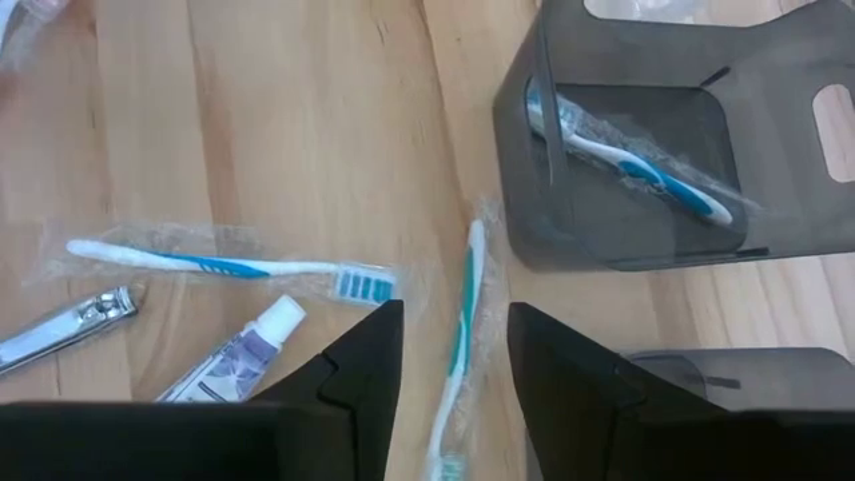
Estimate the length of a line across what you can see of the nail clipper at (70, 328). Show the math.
Real size ~ 1.5 cm
Edge pixels: (62, 311), (76, 341)
Size in the image = sqrt((76 - 62)**2 + (341 - 311)**2) = 33 px
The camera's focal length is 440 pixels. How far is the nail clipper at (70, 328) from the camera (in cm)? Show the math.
Depth = focal length * real size / size in the image = 440 * 1.5 / 33 = 20.0 cm
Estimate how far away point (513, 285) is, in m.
0.254
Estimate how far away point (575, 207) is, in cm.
27.0
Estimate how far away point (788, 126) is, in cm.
27.3
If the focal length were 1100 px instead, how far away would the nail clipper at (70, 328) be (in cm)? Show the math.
Depth = focal length * real size / size in the image = 1100 * 1.5 / 33 = 50.0 cm
